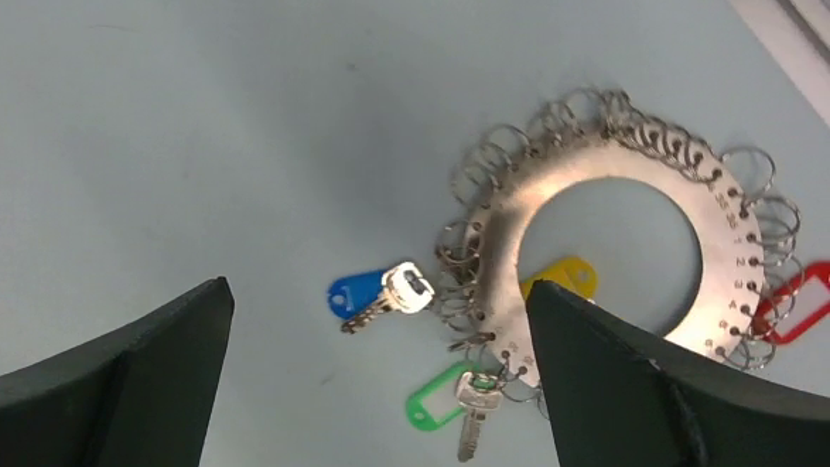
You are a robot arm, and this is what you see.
To stack the key located at <480, 389> on top of the blue tag located at <351, 293>, which way across the picture must the key located at <480, 389> be moved, right or left?
Answer: left
If the yellow tag located at <570, 272> were dragged vertically to the bottom of the photo, would the bottom-left quarter contain it?
Answer: no
Which way would a fan aimed from the yellow tag located at <570, 272> at the blue tag located at <351, 293> push the air, right or left as seen by the camera?
Answer: left
Reading the image from its top edge downward, does the key located at <480, 389> come before the yellow tag located at <570, 272>?
Answer: no
If the image were displayed upside down on a monitor, which of the blue tag located at <351, 293> or the key located at <480, 389> would a viewer see further down the screen?
Answer: the blue tag
